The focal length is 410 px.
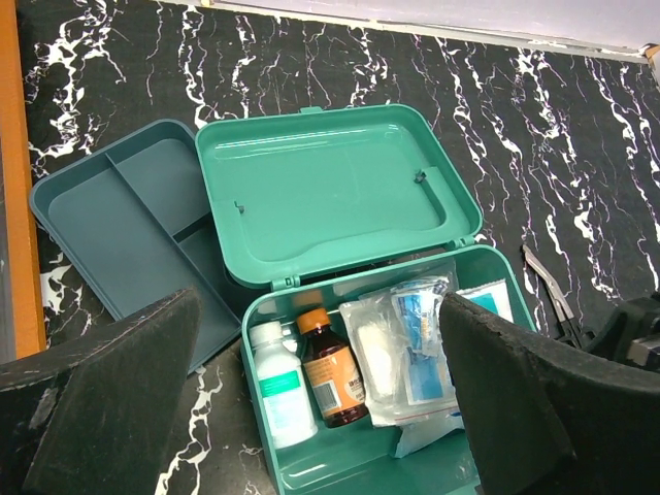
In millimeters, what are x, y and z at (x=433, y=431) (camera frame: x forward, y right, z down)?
(362, 100, 163)

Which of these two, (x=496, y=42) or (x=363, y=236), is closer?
(x=363, y=236)

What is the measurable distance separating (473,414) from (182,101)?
0.434 metres

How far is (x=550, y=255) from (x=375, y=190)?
0.269 meters

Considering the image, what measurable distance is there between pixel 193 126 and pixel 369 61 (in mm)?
246

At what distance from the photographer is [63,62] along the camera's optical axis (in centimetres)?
42.1

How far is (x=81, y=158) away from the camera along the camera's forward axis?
39.4 cm

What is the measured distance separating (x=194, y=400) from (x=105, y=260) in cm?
15.1

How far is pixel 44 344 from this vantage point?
32.0 centimetres

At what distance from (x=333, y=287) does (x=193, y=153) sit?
22.7 centimetres

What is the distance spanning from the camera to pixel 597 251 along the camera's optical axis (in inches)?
20.09

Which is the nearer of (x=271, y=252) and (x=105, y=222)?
(x=271, y=252)

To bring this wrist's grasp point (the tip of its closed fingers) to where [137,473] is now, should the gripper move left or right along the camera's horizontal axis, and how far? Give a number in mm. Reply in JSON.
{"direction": "left", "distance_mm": 45}

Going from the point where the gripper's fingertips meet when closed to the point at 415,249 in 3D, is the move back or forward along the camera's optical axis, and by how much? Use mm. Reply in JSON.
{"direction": "forward", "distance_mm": 162}

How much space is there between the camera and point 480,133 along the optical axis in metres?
0.528

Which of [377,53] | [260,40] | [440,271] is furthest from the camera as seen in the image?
[377,53]

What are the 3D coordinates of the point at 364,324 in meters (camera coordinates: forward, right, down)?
(0.350, 0.036, 0.064)

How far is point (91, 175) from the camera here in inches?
15.20

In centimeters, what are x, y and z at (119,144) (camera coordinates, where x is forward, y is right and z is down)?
(38.0, -19.3, -10.0)

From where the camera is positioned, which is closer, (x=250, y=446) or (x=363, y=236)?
(x=363, y=236)

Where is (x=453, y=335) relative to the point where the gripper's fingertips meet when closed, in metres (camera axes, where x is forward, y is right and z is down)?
(-0.016, 0.045, 0.009)

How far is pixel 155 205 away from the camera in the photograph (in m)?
0.395

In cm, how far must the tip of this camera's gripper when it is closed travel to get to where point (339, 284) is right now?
14.4

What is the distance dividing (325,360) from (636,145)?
583 millimetres

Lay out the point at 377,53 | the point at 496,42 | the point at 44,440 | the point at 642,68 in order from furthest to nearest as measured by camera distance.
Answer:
the point at 642,68, the point at 496,42, the point at 377,53, the point at 44,440

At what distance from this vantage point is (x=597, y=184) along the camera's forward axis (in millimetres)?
549

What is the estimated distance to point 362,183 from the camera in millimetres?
365
